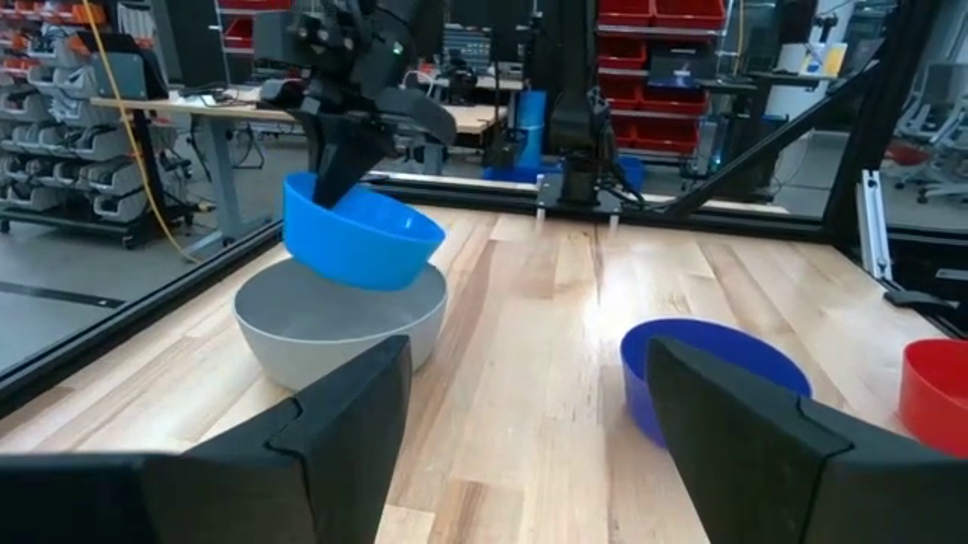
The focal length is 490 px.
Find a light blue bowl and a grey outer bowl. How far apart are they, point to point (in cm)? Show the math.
Light blue bowl: at (368, 242), depth ≈ 30.8 cm
Grey outer bowl: at (313, 319), depth ≈ 42.3 cm
Difference in the image plane ≈ 9.6 cm
Depth difference = 42.3 − 30.8 = 11.5 cm
Straight-line distance = √(difference in the image plane² + depth difference²) = √(9.6² + 11.5²) = 15.0 cm
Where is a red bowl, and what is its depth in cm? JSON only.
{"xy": [935, 357], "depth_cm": 36.6}
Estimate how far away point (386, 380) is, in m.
0.088
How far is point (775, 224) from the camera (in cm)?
70.6
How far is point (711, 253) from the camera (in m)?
0.639
